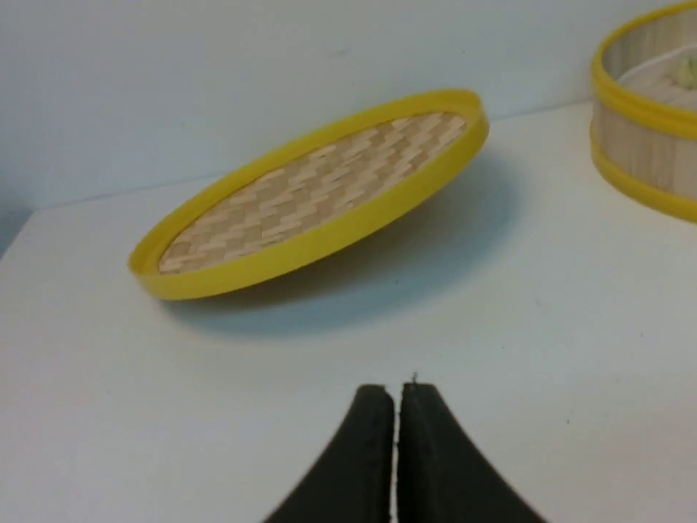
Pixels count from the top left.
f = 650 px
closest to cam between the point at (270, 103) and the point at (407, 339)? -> The point at (407, 339).
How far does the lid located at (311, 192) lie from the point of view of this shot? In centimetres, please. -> 51.3 centimetres.
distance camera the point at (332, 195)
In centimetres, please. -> 49.0 centimetres.
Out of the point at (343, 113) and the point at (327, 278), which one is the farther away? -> The point at (343, 113).
